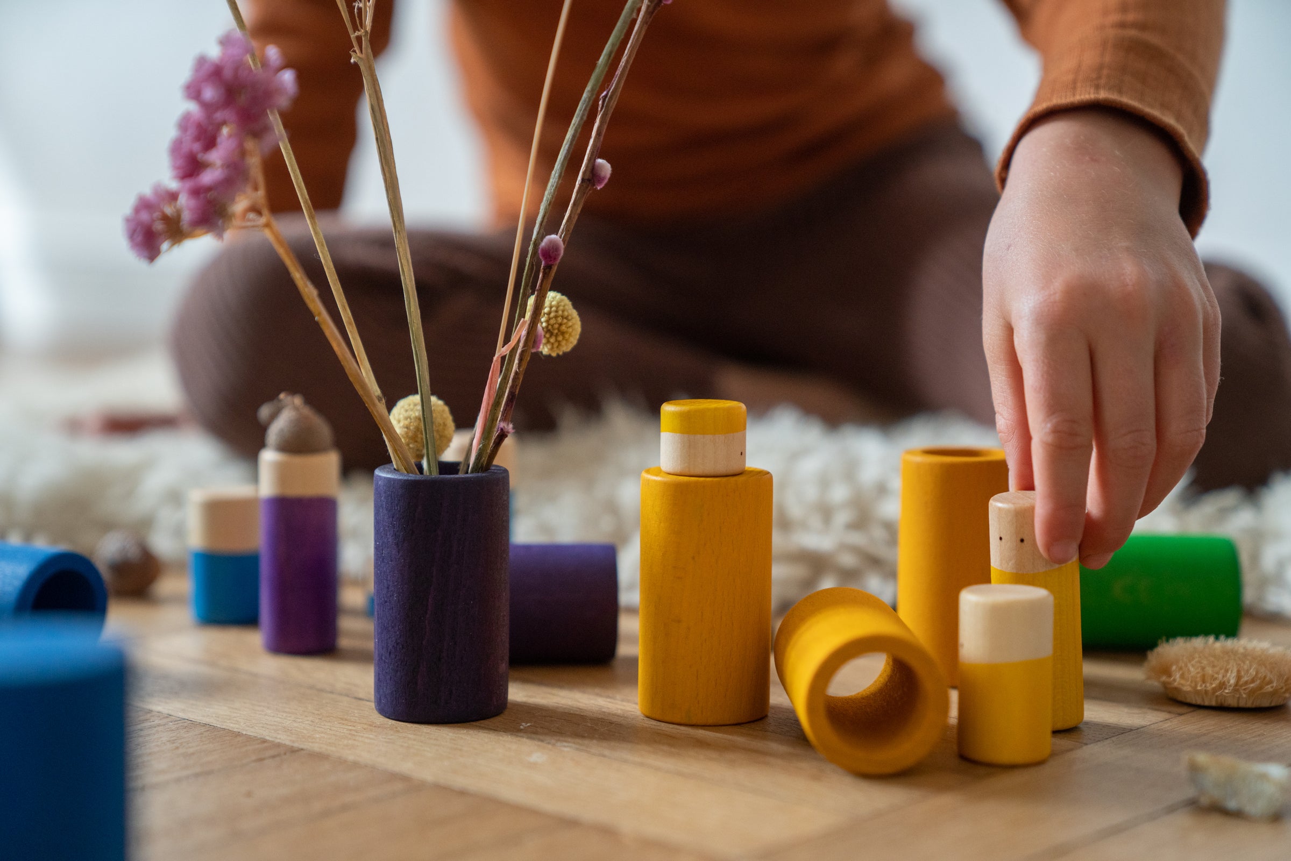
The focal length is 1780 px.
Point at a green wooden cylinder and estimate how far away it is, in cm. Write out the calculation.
Position in the image: (1162, 591)
Opposite edges: (1081, 613), (1241, 572)
Size in the image = √((1241 - 1081)² + (613 - 572)²) = 165 px
Physical size ≈ 5.5 cm
Distance from the camera = focal length · physical size / size in the image = 1780 · 5.5 / 165 = 59.3 cm
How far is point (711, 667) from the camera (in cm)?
50.9
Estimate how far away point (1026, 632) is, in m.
0.470
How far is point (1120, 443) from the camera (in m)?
0.491
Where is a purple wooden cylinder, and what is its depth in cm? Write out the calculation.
Position in the image: (440, 594)
Opposite edges: (440, 720), (443, 462)
Size in the image = √((443 - 440)² + (720 - 462)²) = 258 px
Physical size ≈ 7.2 cm
Distance from the camera = focal length · physical size / size in the image = 1780 · 7.2 / 258 = 49.7 cm
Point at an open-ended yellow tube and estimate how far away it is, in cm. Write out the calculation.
Position in the image: (874, 709)
Opposite edges: (802, 599), (917, 762)
Size in the image = √((917 - 802)² + (762 - 599)²) = 199 px
Physical size ≈ 5.3 cm
Distance from the camera = focal length · physical size / size in the image = 1780 · 5.3 / 199 = 47.4 cm
